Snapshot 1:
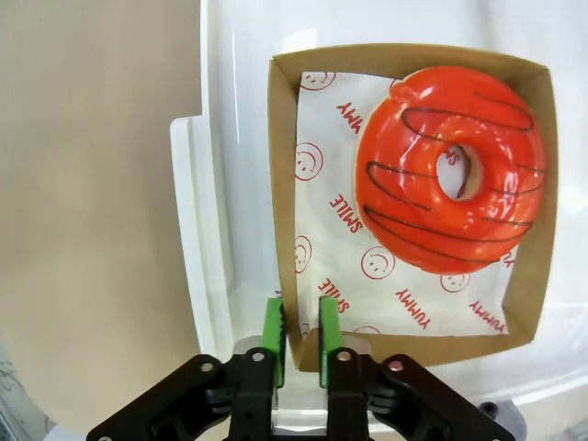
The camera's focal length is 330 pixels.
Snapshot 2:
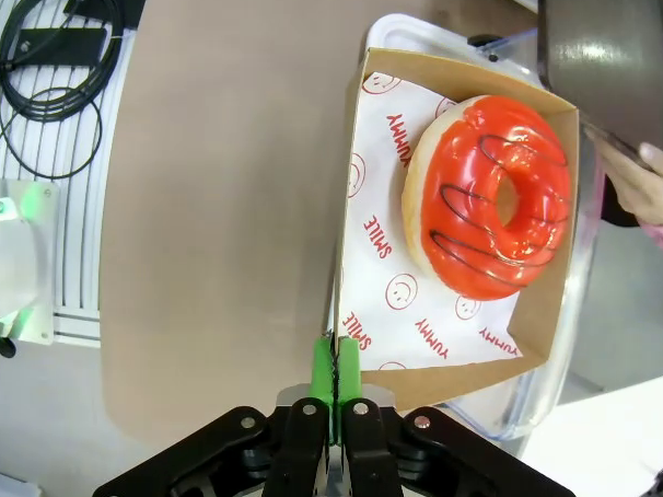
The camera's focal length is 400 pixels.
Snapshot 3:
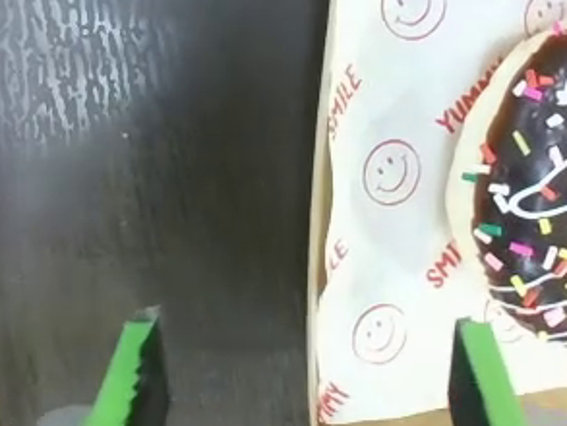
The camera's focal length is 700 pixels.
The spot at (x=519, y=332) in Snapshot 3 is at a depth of 0.201 m.
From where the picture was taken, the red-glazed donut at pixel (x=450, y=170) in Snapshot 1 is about 0.155 m away.
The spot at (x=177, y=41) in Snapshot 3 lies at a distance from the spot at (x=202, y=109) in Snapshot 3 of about 0.019 m.
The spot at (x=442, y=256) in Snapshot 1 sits 0.131 m from the camera.
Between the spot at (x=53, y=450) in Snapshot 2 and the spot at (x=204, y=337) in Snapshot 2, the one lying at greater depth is the spot at (x=53, y=450) in Snapshot 2.
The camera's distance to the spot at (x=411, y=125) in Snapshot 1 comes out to 0.121 m.
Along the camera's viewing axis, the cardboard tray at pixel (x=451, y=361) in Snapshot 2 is 0.236 m out.
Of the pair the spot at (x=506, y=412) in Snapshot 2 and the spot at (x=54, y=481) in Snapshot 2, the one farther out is the spot at (x=54, y=481) in Snapshot 2.
